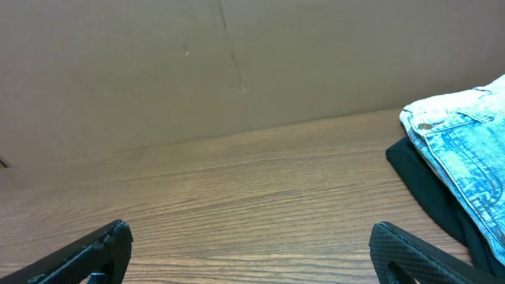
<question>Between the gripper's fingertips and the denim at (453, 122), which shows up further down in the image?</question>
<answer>the gripper's fingertips</answer>
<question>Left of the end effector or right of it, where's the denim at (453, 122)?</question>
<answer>right</answer>
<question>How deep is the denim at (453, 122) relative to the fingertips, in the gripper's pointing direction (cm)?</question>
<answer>approx. 25.2 cm</answer>
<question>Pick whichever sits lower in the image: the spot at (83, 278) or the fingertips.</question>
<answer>the spot at (83, 278)</answer>
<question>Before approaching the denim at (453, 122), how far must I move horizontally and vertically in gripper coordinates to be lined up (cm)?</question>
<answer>right 27.3 cm, down 4.9 cm</answer>
